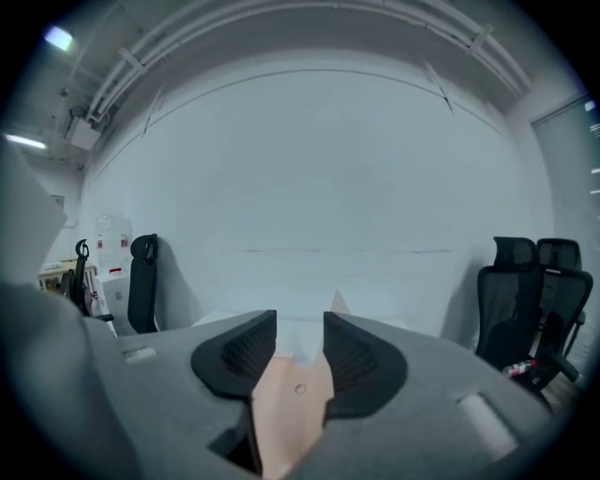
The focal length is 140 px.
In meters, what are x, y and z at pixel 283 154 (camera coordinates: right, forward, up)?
(-0.077, 0.572, 0.380)

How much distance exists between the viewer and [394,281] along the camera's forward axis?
0.532 meters

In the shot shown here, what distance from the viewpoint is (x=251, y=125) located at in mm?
584

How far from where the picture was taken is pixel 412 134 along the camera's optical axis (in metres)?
0.509

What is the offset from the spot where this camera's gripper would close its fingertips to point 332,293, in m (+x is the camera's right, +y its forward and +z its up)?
(0.137, 0.454, -0.174)

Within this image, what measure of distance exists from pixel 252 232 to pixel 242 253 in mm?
104

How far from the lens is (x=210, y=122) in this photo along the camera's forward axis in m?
0.607

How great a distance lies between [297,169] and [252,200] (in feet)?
0.774

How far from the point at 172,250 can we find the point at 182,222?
0.597ft

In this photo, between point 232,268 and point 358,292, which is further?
point 232,268

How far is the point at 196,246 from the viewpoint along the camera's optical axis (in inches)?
24.44

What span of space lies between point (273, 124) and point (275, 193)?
1.217ft

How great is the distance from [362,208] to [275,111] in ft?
2.152

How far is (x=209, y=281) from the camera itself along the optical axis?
0.617 meters

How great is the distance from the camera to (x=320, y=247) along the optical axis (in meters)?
0.565

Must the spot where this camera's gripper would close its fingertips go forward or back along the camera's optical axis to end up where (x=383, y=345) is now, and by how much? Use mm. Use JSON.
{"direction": "back", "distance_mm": 56}

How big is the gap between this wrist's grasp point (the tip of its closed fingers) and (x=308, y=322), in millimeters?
548

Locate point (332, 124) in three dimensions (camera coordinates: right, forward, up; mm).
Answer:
(147, 550, 542)

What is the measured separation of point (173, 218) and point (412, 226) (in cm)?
120.9

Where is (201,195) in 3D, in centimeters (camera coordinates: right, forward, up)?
(-50.6, 61.4, 22.3)

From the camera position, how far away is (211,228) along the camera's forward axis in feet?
2.002

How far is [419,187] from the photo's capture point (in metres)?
0.515

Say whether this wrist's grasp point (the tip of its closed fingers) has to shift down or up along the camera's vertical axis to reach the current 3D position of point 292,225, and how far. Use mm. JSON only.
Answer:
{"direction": "up", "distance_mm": 110}
